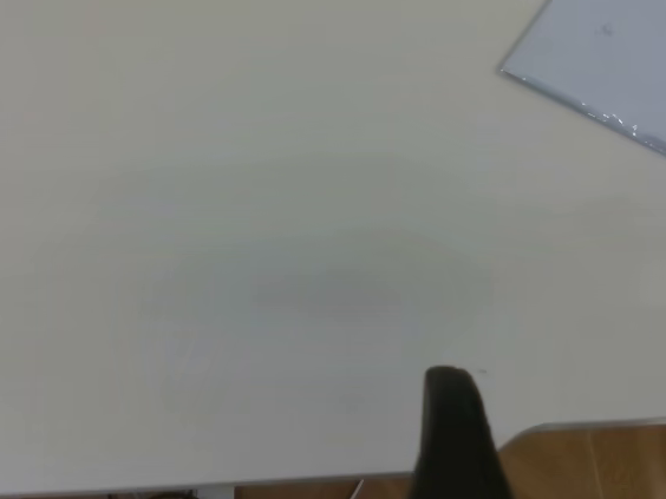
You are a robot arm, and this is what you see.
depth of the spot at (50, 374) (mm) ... 477
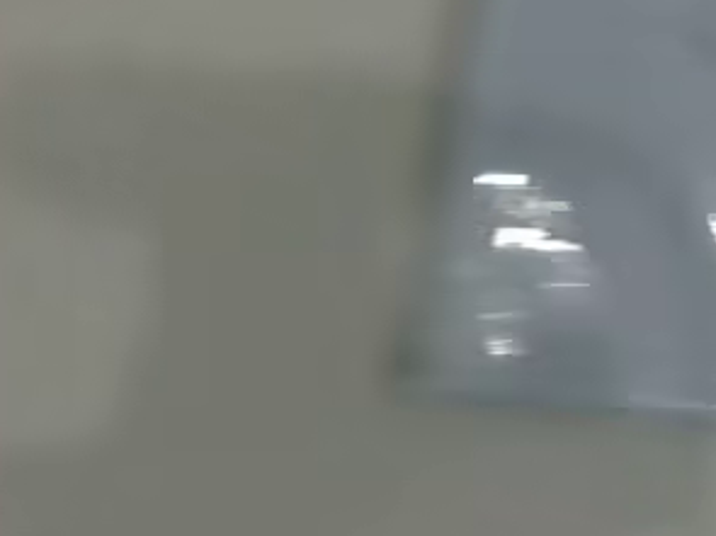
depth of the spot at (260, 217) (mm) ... 331
